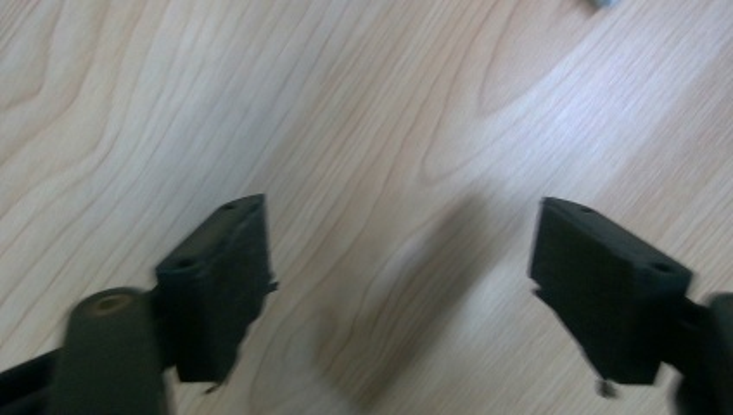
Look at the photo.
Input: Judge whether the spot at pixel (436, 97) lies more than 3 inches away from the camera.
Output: Yes
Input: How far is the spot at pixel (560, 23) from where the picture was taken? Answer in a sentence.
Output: The distance from the camera to the spot at pixel (560, 23) is 4.6 inches.
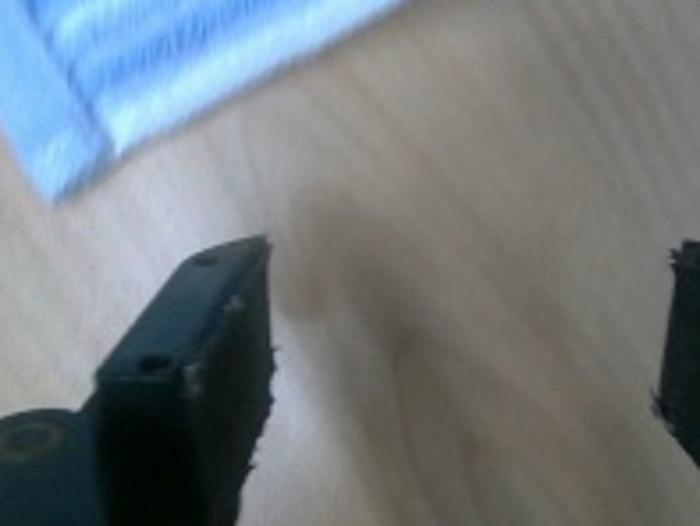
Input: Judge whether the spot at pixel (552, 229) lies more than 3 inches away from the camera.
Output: Yes
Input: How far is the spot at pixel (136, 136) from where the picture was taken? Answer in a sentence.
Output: The distance from the camera to the spot at pixel (136, 136) is 5.0 inches.
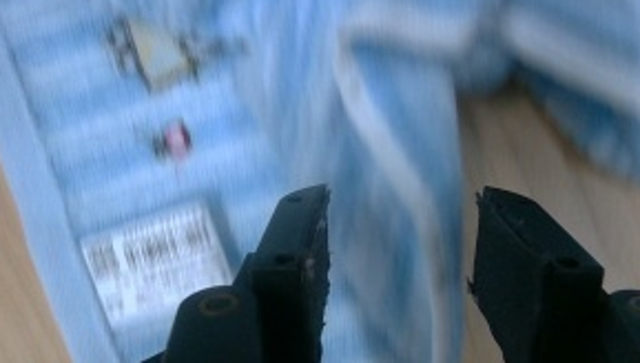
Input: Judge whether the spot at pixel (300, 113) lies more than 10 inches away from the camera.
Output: No
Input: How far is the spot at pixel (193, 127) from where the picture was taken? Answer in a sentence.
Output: The distance from the camera to the spot at pixel (193, 127) is 5.7 inches.
